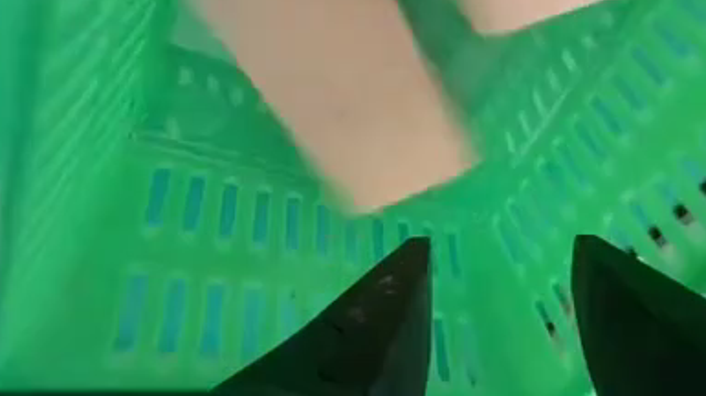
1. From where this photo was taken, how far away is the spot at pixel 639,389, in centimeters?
7.3 cm from the camera.
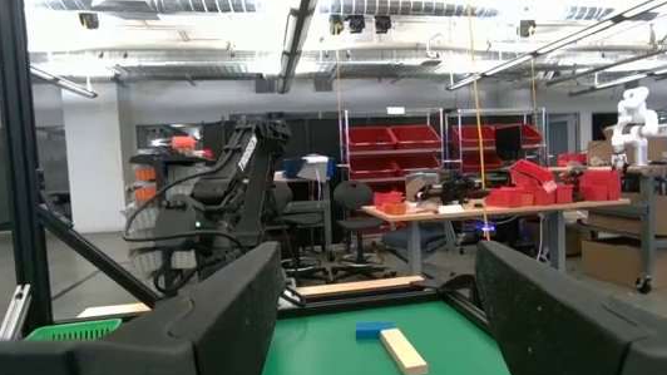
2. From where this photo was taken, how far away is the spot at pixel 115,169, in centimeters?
520.0 cm from the camera.
